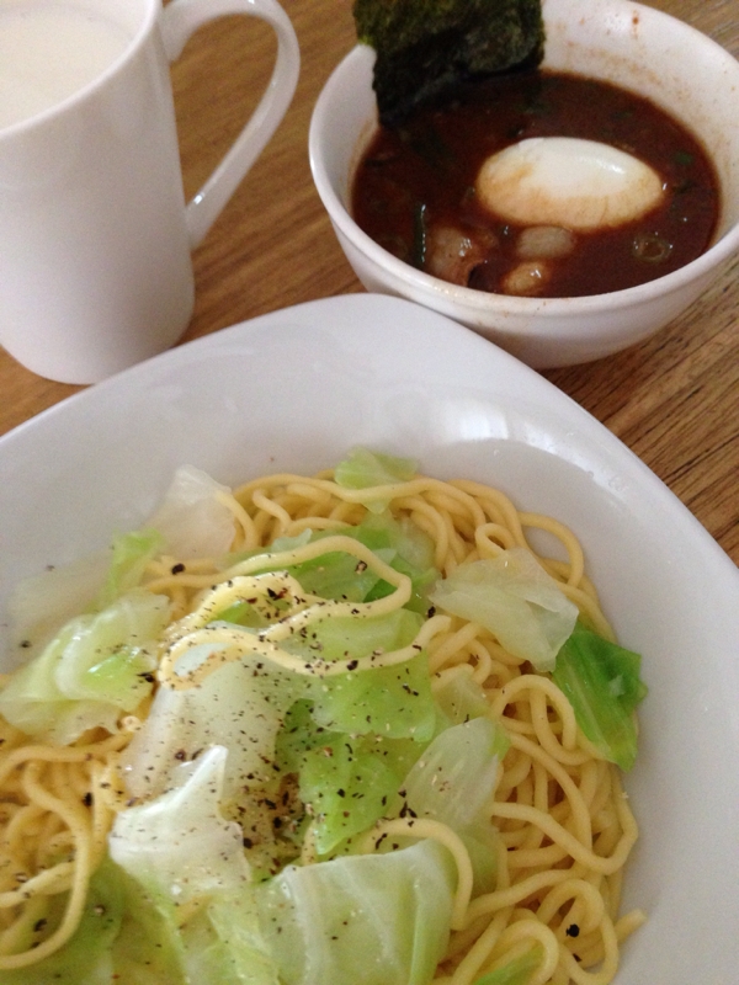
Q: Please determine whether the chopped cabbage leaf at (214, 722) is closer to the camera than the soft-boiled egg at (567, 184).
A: Yes.
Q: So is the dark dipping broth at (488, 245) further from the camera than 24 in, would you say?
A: No.
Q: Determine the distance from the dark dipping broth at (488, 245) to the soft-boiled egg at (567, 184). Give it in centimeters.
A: 2.7 cm.
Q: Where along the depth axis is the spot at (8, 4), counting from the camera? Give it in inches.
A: 12.0 in.
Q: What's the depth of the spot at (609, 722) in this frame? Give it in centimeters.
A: 29.2 cm.
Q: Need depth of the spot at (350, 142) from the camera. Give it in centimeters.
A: 34.3 cm.
